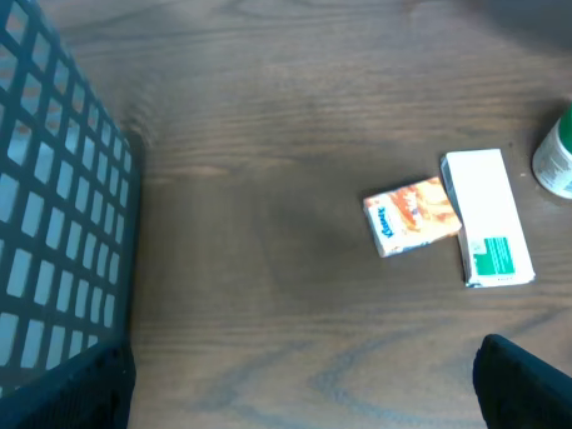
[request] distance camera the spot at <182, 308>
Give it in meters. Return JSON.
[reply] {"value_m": 0.387}
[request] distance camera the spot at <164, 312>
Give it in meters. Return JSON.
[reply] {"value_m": 0.388}
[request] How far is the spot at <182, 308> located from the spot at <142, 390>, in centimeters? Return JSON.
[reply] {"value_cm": 7.7}
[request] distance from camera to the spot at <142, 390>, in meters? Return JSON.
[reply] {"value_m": 0.363}
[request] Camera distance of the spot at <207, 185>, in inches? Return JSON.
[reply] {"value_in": 17.1}
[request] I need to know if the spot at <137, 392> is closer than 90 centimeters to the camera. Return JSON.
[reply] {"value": true}
